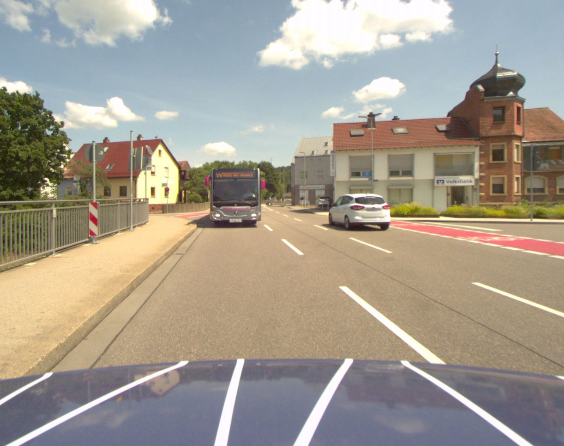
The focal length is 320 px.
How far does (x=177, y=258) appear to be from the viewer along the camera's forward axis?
8.69 m

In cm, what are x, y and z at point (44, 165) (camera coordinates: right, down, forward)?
(-1988, -477, 2418)

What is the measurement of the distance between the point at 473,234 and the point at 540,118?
29382 mm

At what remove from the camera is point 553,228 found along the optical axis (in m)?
17.0

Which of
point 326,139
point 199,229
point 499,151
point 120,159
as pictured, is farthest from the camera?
point 326,139

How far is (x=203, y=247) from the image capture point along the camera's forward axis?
1048 cm

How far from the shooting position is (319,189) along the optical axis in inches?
2152

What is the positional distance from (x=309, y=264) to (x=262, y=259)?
1.32m

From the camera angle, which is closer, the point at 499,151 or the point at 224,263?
the point at 224,263

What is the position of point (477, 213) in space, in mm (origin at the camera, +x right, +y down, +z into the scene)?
(12245, -692, 22257)

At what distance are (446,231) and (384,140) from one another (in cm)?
1858

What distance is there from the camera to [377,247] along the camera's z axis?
10.4 metres

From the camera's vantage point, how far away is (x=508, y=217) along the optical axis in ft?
72.5

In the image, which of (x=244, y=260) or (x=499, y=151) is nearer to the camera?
(x=244, y=260)

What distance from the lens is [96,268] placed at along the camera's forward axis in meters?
6.61

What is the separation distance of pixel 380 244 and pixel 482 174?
24.1 metres

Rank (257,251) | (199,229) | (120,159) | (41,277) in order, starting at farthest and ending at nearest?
(120,159)
(199,229)
(257,251)
(41,277)

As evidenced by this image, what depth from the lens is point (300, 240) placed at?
470 inches

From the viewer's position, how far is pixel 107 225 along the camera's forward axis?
10228mm

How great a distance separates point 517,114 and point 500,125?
1.64 metres

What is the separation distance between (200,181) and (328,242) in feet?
108

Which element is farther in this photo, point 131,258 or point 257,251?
point 257,251

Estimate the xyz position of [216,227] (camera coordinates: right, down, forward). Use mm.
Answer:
(-3538, 264, 16711)
